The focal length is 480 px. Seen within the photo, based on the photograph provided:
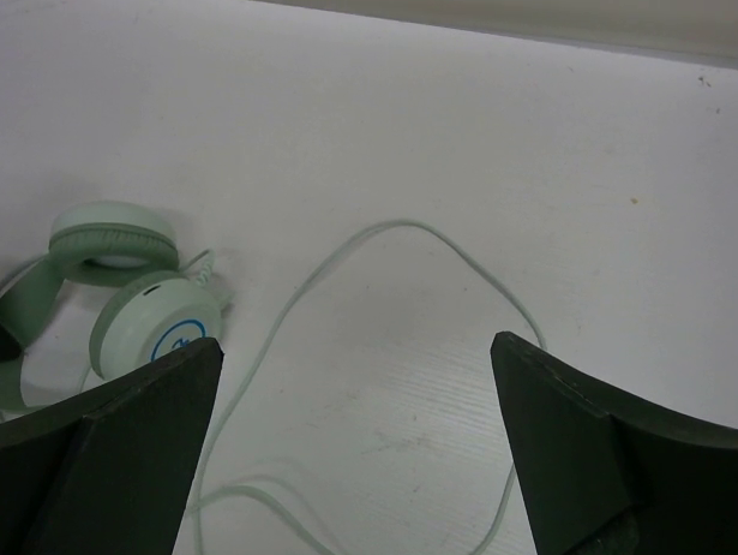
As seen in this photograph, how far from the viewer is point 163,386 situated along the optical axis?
0.11m

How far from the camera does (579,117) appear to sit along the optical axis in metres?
0.48

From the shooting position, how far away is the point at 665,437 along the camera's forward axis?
0.07m

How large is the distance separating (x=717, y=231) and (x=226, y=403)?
45.0 centimetres

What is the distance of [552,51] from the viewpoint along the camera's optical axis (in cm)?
52.5

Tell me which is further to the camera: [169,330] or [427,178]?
[427,178]

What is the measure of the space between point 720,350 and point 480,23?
43.8 cm

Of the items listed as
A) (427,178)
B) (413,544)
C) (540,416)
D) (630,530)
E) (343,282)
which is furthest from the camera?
(427,178)

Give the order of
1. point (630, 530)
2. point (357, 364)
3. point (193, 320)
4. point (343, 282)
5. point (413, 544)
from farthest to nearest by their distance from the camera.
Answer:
point (343, 282)
point (357, 364)
point (193, 320)
point (413, 544)
point (630, 530)

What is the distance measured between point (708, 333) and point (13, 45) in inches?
34.19

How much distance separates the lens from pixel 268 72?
559 millimetres

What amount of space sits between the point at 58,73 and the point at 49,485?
2.287ft

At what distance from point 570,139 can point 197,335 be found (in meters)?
0.40

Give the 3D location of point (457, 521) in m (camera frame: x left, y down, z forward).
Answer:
(-0.064, 0.176, 0.337)

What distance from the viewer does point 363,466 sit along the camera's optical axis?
360mm

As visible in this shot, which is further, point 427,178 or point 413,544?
point 427,178

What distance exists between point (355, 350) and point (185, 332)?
0.14 m

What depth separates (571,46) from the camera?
20.68 inches

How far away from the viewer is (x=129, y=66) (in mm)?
592

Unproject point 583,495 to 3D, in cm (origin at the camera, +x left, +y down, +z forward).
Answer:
(-4.0, 4.0, 8.6)

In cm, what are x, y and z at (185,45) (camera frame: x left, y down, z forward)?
(23.2, -29.3, 59.8)

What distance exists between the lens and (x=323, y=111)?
1.715 ft

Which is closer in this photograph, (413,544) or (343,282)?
(413,544)
